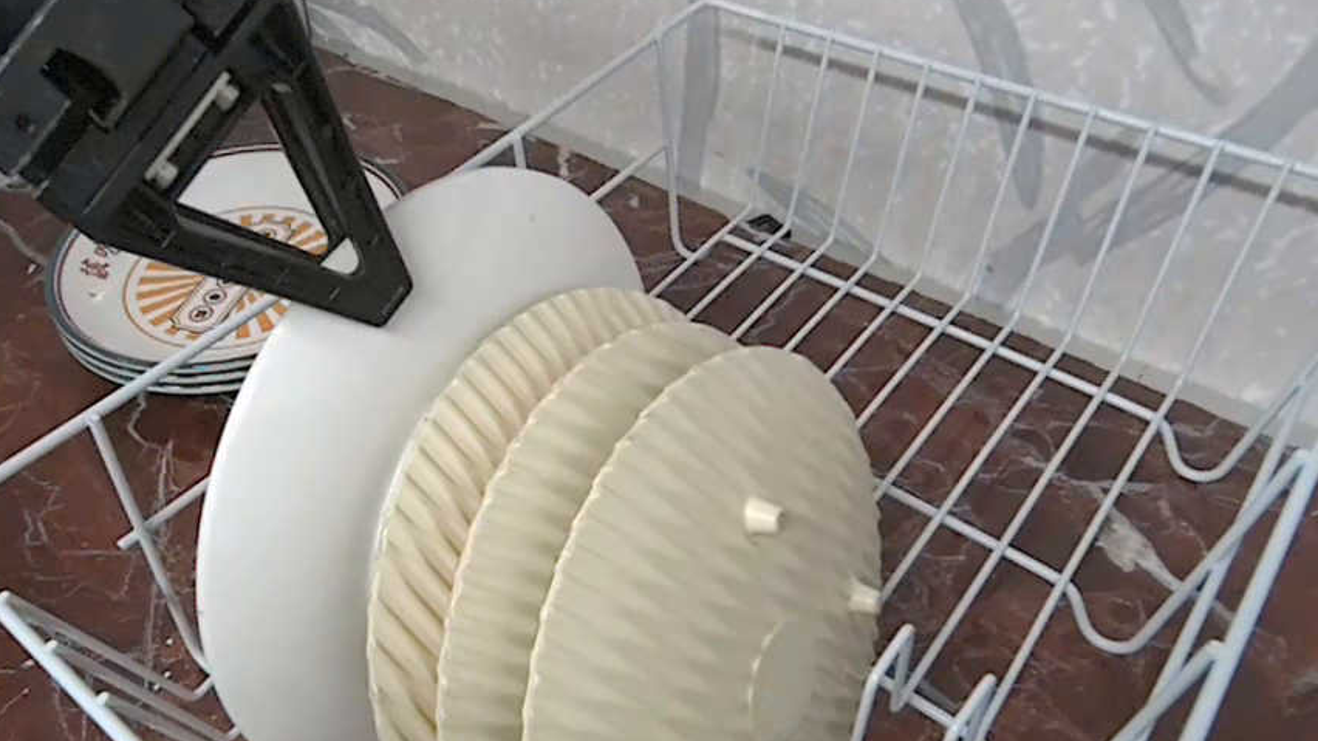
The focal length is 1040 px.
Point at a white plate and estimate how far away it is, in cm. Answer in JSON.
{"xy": [506, 239], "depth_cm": 31.1}
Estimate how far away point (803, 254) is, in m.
0.606
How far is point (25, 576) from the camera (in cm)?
46.9
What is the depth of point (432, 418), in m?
0.284
